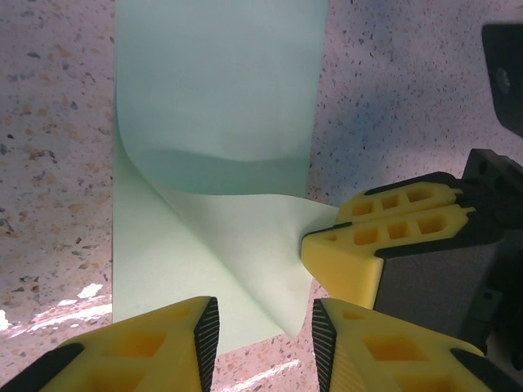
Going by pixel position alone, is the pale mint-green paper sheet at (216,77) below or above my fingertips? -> above
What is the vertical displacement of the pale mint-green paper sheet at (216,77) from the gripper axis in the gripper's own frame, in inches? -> up: 2.2
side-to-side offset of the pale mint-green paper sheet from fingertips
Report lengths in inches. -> left: 0.8
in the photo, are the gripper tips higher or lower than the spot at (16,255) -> lower
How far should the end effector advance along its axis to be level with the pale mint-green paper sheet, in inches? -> 2.9
